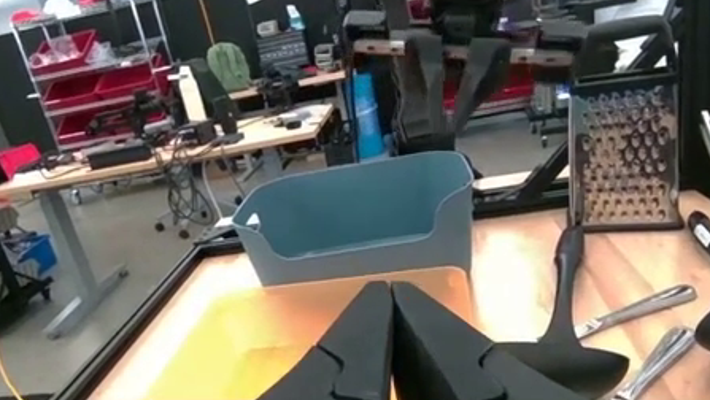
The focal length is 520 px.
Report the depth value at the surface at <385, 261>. Approximately 21.8 inches
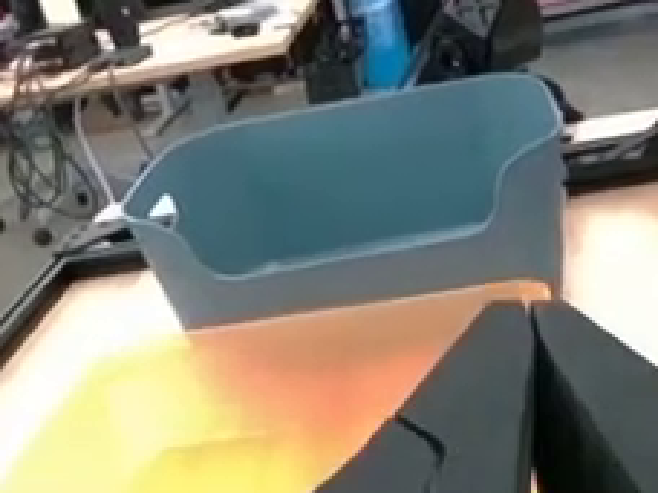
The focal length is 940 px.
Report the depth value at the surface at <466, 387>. Approximately 3.2 inches
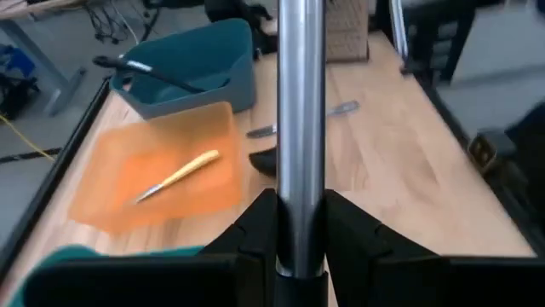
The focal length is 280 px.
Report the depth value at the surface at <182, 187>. Approximately 19.1 inches
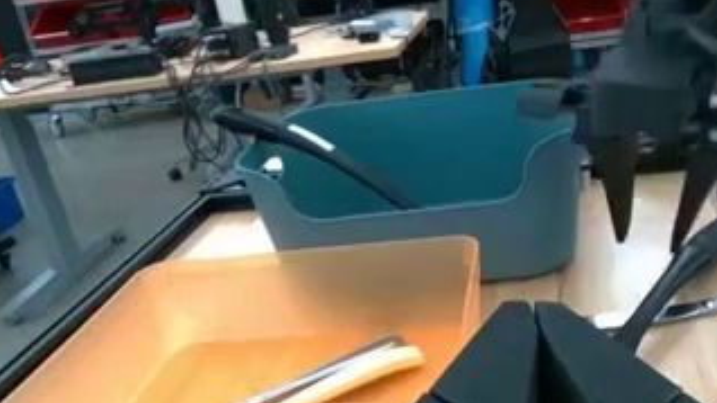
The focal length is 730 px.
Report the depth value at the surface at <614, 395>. Approximately 2.8 inches
